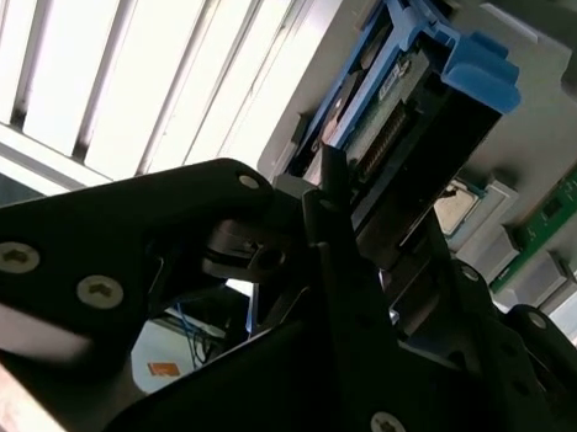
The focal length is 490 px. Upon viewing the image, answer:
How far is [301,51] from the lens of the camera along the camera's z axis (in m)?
0.261

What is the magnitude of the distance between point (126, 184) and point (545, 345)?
9.7cm

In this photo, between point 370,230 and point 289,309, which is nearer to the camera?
point 289,309

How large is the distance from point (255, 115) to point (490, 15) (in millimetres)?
133

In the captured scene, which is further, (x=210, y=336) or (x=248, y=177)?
(x=210, y=336)

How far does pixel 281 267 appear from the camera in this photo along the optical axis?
0.369ft

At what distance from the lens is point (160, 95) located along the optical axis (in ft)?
0.945

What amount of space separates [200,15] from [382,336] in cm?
22.8

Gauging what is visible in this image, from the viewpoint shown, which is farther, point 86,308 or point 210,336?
point 210,336

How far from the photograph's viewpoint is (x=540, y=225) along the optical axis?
0.867ft

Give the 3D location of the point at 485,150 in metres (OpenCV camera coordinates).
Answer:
(0.109, -0.036, 0.262)

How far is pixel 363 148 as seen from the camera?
5.91 inches

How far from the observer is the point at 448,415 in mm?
76

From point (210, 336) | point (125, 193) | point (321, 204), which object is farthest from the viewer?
point (210, 336)

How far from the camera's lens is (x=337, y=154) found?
146mm

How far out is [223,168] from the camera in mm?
113

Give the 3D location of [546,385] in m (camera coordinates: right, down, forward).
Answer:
(0.056, 0.037, 0.101)

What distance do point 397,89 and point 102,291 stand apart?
0.104 m

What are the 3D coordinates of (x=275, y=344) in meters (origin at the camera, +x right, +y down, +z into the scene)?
(-0.002, 0.021, 0.080)

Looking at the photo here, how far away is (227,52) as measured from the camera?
26.9cm

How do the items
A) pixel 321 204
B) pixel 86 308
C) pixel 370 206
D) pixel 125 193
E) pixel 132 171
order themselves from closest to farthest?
pixel 86 308 → pixel 125 193 → pixel 321 204 → pixel 370 206 → pixel 132 171

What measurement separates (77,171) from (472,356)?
294mm

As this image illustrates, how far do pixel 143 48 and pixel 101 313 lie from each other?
238 millimetres
